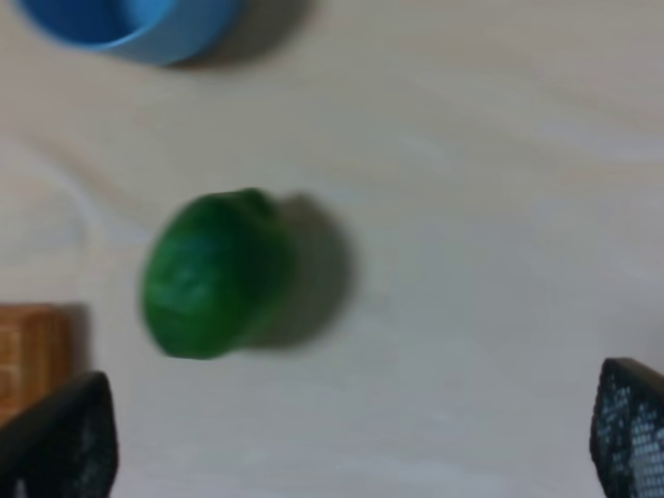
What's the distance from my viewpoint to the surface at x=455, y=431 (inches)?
12.0
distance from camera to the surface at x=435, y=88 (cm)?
30.7
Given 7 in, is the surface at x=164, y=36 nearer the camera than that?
no
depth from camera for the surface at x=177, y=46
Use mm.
311
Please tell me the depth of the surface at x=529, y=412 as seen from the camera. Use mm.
294
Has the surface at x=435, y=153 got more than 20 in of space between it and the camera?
no
